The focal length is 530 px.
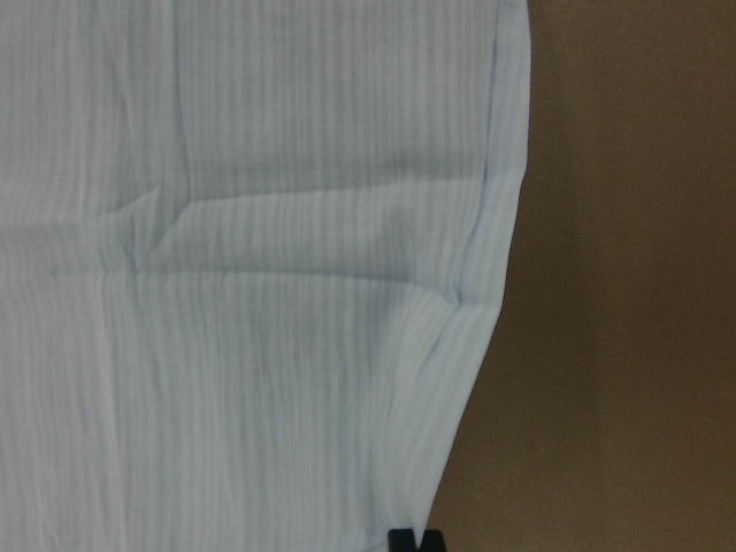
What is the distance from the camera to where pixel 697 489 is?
0.198 m

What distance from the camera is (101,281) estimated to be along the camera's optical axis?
0.202 metres

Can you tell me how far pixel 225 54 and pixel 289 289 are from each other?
0.090 m

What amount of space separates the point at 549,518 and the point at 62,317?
0.200 meters

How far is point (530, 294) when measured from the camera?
0.647ft

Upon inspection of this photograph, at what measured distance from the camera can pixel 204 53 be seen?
0.197 m

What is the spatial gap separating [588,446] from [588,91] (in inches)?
5.17

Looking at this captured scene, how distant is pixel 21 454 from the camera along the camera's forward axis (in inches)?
8.16

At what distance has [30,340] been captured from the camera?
0.204 meters

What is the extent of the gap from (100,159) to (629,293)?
20.3cm

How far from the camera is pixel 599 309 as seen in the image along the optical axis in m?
0.196

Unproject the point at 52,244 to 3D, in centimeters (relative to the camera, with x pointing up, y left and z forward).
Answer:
(1.1, 12.1, 20.2)

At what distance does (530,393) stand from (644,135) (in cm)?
10.4

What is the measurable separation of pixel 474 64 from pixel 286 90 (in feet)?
0.227

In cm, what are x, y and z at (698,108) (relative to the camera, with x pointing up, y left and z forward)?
(6.0, -11.9, 19.2)

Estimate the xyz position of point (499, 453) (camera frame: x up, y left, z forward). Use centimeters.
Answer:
(-6.8, -4.9, 20.1)

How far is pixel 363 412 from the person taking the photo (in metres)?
0.200

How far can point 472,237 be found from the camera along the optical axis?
0.640ft
